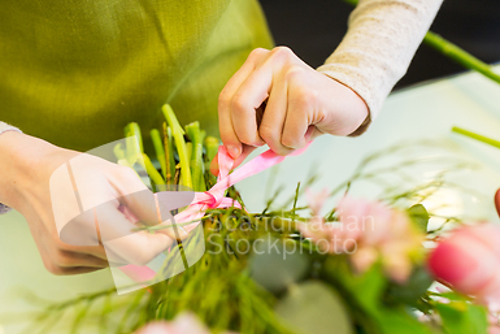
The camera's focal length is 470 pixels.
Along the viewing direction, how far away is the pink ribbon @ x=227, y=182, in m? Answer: 0.28
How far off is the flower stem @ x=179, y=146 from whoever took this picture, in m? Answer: 0.32
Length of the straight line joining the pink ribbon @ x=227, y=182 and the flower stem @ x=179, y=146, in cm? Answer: 6
